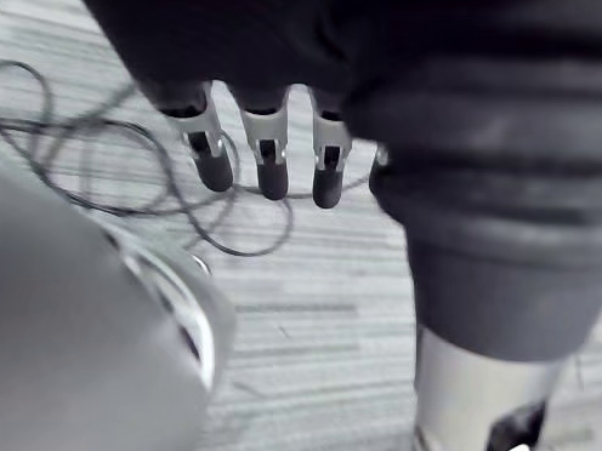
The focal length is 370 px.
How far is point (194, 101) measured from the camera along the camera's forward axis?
115 mm

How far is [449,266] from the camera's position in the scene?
71 millimetres

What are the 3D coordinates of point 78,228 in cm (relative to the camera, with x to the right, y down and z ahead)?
(-9.5, 0.2, 16.3)

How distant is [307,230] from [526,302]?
1.915 feet

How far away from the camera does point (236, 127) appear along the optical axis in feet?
2.176

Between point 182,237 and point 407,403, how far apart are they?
1.570 feet

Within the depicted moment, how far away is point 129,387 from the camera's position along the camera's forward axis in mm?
140

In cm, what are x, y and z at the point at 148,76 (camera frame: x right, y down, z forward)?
(-3.6, -3.5, 9.3)

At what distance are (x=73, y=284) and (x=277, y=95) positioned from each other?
0.326 ft

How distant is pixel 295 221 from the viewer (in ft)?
2.138

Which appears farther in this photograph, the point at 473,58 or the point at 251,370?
the point at 251,370

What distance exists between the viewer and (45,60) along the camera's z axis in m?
0.583

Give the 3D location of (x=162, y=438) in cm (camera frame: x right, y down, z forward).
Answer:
(-6.1, 9.4, 15.7)

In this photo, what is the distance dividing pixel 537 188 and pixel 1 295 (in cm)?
14.4

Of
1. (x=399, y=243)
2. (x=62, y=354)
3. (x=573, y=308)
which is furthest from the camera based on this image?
(x=399, y=243)

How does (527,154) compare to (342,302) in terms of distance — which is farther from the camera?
(342,302)

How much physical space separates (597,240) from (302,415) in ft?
1.888

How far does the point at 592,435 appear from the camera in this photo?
0.746m

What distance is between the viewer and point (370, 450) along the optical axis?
57.4 cm

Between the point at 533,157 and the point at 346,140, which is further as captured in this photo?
the point at 346,140

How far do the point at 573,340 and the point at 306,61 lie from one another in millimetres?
85

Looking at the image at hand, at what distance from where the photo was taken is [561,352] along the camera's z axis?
0.082 metres

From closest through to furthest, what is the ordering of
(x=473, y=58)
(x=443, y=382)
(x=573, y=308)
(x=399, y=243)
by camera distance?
(x=473, y=58)
(x=573, y=308)
(x=443, y=382)
(x=399, y=243)
